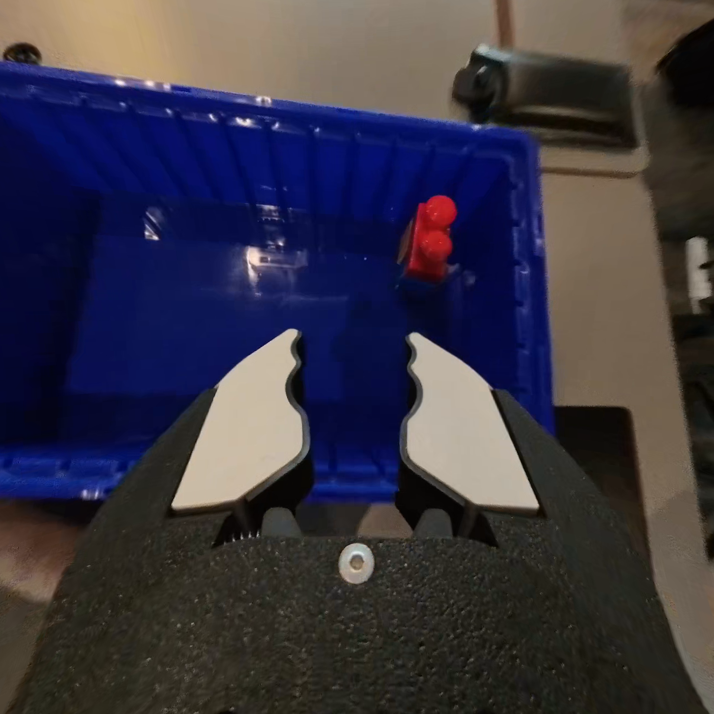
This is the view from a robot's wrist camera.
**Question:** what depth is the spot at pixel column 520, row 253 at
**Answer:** 9.0 inches

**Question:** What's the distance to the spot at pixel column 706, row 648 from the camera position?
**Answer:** 11.3 inches

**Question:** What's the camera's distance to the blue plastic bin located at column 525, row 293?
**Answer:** 8.8 inches

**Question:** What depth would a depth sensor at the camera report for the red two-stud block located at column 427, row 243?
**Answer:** 9.2 inches

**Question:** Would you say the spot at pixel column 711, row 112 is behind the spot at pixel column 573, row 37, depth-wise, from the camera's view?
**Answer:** yes

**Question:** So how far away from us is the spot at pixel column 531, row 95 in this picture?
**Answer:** 13.6 inches

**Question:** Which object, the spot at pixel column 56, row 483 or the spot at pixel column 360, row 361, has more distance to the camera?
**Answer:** the spot at pixel column 360, row 361

